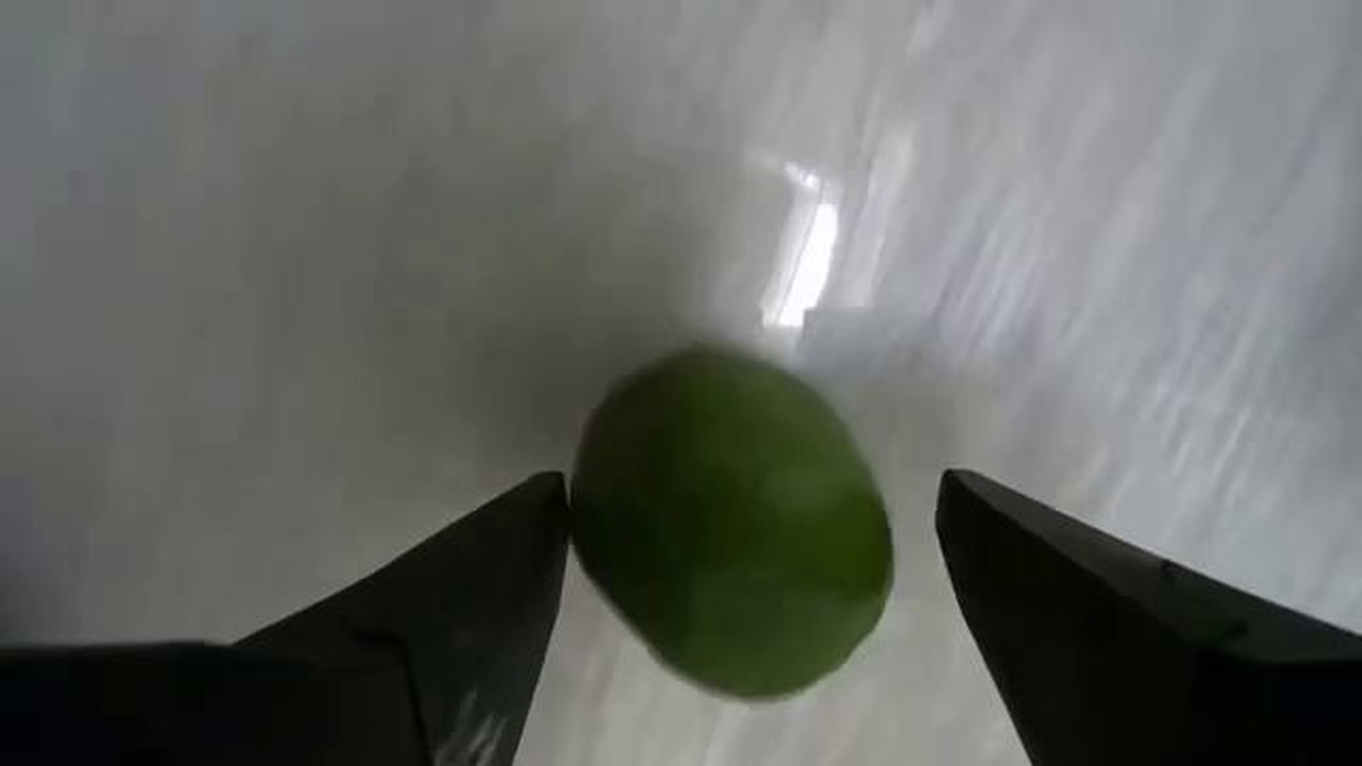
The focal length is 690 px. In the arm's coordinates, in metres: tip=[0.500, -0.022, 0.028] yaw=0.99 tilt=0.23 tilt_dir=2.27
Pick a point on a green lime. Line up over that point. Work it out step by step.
Green lime: at (733, 522)
Going straight down, the gripper lands at: (754, 502)
Error right in the image ~ -0.006 m
Error up in the image ~ 0.002 m
Image right, in the arm's axes = (cos(yaw), sin(yaw)) = (cos(0.99), sin(0.99)) = (0.549, 0.836)
Image up, in the arm's axes = (-sin(yaw), cos(yaw)) = (-0.836, 0.549)
Move = error right * image right + error up * image up = -0.006 * (0.549, 0.836) + 0.002 * (-0.836, 0.549) = (-0.005, -0.004) m
Goal = tip + move = (0.500, -0.022) + (-0.005, -0.004) = (0.495, -0.026) m
Length of the move = sqrt((-0.005)**2 + (-0.004)**2) = 0.006 m
Lined up to begin with (within 0.02 m)? 0.006 < 0.02, so yes
